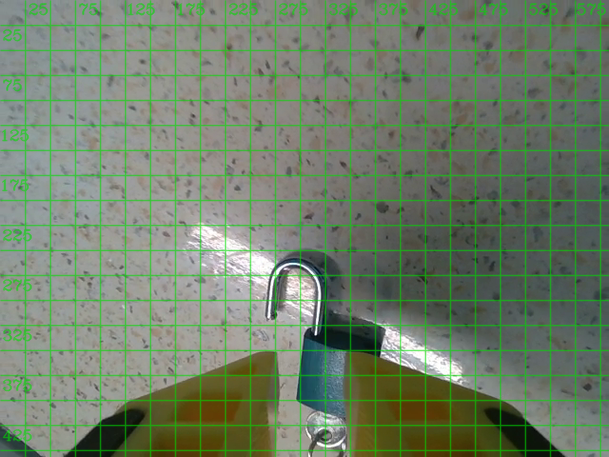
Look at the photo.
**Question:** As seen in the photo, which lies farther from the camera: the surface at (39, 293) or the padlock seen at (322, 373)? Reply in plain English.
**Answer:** In terms of distance to the camera, between the surface at (39, 293) and the padlock seen at (322, 373) the larger belongs to the surface at (39, 293).

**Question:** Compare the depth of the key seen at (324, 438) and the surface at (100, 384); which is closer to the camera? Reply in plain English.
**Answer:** Depth-wise, of the key seen at (324, 438) and the surface at (100, 384), the nearer is the key seen at (324, 438).

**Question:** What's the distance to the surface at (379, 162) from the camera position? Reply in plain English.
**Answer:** The depth of the surface at (379, 162) is 4.3 inches.

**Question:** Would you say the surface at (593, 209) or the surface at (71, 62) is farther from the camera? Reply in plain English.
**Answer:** Checking the surface at (593, 209) against the surface at (71, 62), the farther from the camera turns out to be the surface at (71, 62).

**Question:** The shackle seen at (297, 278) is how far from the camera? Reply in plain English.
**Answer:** The camera depth at the shackle seen at (297, 278) is 4.9 inches.

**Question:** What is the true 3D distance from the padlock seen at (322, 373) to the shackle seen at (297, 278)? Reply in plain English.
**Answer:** Straight-line distance, the padlock seen at (322, 373) to the shackle seen at (297, 278): 1.2 inches.

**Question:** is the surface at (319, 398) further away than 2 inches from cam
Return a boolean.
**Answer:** True

